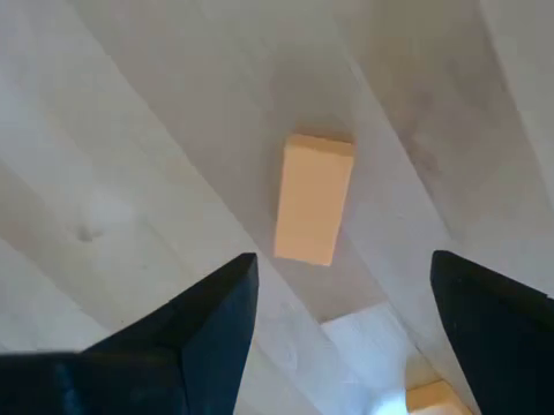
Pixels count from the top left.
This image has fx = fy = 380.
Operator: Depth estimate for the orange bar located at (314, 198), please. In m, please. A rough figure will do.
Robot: roughly 0.17 m
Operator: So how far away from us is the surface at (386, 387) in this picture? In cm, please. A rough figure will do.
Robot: roughly 24 cm
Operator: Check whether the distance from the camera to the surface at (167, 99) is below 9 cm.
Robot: no
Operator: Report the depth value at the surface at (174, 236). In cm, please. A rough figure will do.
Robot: roughly 21 cm
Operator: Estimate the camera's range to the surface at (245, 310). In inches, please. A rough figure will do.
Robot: roughly 3 in
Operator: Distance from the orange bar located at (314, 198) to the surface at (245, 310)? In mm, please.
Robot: roughly 87 mm
